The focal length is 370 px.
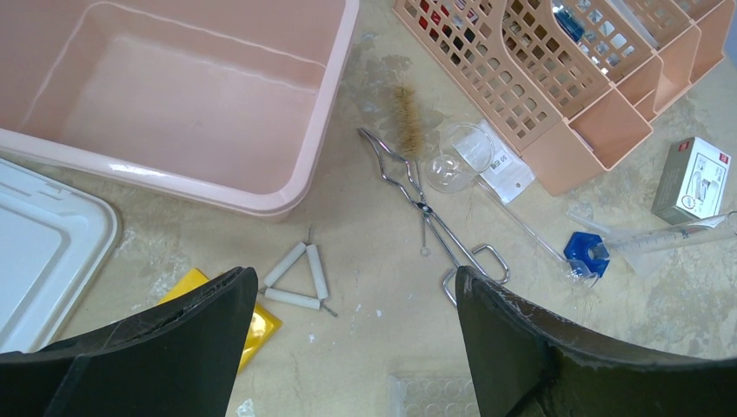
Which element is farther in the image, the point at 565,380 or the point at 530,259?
the point at 530,259

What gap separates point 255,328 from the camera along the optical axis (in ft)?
1.14

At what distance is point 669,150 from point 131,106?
665 mm

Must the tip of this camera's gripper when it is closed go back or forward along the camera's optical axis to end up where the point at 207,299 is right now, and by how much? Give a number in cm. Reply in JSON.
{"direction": "back", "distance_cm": 4.4}

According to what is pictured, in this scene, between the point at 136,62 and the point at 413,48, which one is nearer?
the point at 136,62

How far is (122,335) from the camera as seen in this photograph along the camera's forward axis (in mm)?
78

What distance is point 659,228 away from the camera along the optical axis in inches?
18.19

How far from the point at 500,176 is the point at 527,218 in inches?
2.28

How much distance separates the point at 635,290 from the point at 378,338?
0.31 meters

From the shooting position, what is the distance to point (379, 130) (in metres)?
0.44

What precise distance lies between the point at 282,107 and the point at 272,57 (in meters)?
0.05

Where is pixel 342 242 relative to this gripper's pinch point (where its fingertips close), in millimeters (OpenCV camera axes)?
(-25, 7, 247)

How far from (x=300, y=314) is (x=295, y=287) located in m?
0.03

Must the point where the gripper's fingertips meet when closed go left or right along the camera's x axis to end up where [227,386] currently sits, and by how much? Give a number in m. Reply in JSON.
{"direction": "left", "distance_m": 0.039}

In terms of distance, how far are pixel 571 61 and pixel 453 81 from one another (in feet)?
0.44

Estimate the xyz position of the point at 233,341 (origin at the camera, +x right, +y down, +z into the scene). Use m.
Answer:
(-0.046, 0.043, 0.122)

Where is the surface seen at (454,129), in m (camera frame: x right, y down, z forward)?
(0.098, -0.100, 0.453)

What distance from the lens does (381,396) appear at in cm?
36.2

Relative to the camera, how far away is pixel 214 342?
0.11 m

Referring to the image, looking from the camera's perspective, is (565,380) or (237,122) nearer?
(565,380)

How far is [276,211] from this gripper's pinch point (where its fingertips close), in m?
0.12

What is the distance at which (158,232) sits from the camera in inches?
14.52

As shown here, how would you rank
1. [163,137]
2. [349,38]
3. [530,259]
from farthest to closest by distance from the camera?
[530,259]
[163,137]
[349,38]

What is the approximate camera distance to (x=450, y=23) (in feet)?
1.38

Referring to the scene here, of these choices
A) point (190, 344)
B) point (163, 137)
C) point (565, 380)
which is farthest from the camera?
point (163, 137)

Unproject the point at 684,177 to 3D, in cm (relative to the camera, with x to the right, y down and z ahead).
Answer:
(37.5, -4.2, 44.6)

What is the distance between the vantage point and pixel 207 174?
39.0cm
